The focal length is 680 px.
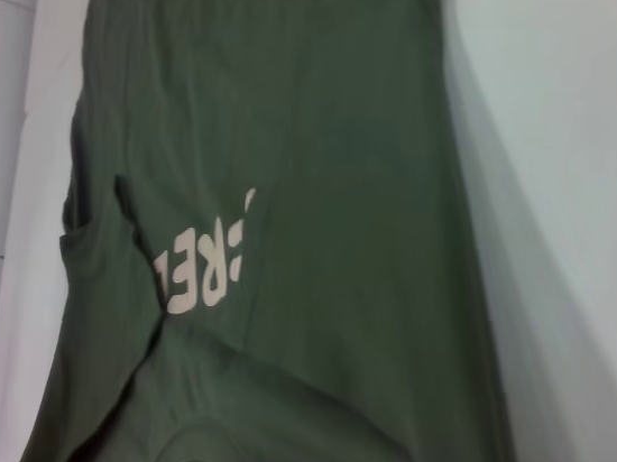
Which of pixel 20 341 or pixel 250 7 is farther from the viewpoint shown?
pixel 20 341

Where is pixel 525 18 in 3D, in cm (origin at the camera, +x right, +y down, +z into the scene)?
(8.1, -8.0, 25.4)

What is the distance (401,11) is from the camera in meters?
0.306

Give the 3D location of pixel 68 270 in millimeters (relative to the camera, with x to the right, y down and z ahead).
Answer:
(-211, 35, 612)

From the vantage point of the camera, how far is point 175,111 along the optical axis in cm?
49.9

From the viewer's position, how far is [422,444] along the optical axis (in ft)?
0.818

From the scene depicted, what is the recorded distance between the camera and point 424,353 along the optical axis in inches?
10.14

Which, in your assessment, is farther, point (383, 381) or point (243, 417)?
point (243, 417)

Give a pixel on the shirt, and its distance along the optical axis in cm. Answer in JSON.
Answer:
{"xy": [305, 185], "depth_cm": 33.5}

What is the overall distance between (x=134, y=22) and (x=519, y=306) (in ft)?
1.662

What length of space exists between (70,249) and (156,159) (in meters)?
0.151

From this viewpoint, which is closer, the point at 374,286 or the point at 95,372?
the point at 374,286

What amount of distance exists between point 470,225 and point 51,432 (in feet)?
1.505

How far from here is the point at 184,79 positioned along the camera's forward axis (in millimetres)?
496

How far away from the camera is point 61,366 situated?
0.583 meters

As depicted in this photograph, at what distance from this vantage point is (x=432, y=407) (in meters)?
0.251

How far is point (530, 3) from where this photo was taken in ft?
0.832

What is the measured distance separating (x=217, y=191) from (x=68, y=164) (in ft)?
1.333
